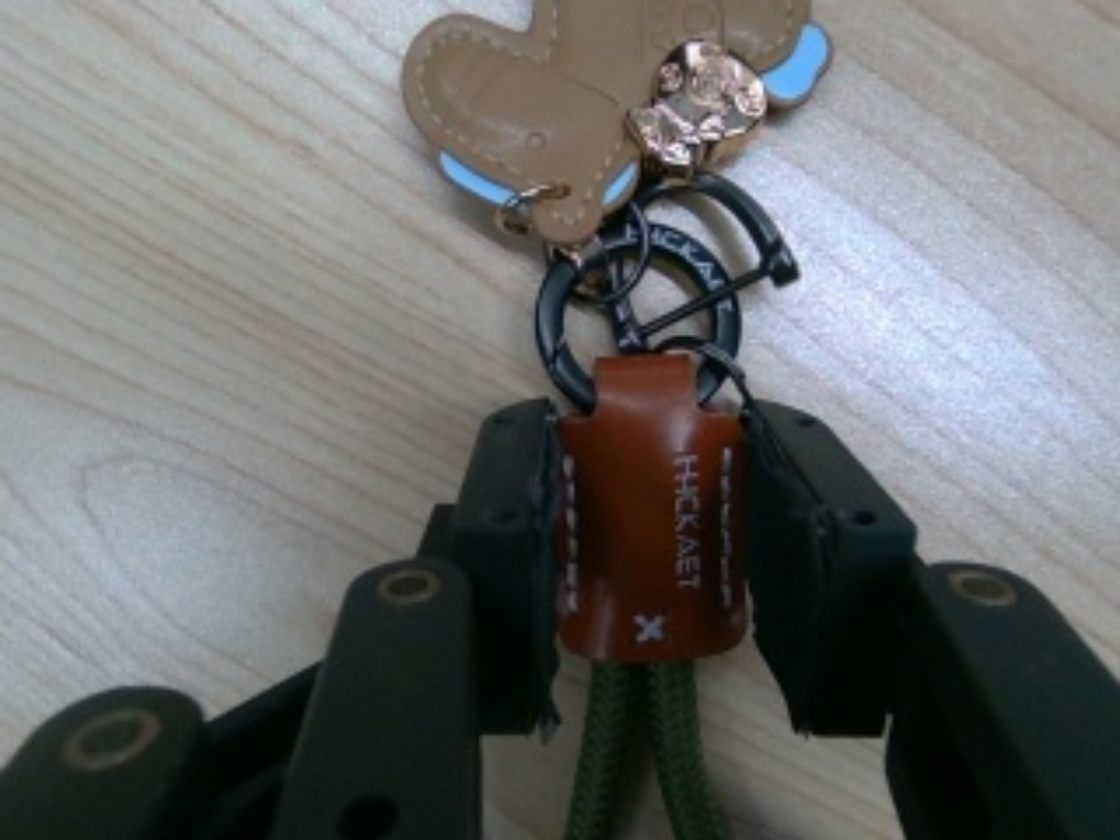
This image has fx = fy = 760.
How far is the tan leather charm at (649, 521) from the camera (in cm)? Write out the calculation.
True span ≈ 3.5 cm
Opposite edges: (646, 355), (653, 659)
Apparent span = √((653 - 646)² + (659 - 355)²) = 304 px
Distance from the camera = focal length × true span / apparent span = 760 × 3.5 / 304 = 8.8 cm
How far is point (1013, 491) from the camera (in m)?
0.111
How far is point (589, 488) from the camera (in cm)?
8.8
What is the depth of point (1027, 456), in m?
0.111
